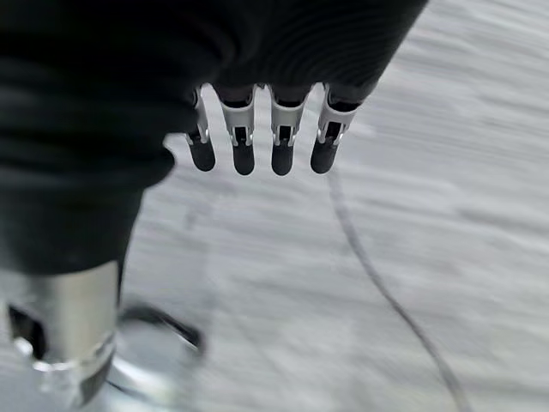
* **depth reading for the point at (84, 312) (inches):** 3.2
* **camera range to the point at (170, 156) (inches):** 3.0
* **range to the point at (125, 160) (inches):** 2.5
* **far object the point at (57, 293) vs the point at (75, 397):** point at (75, 397)
* **spatial distance the point at (124, 149) to the point at (104, 202) (inches):** 0.6
* **the point at (104, 202) depth (inches):** 2.7
* **the point at (124, 149) depth estimate (inches):** 2.5
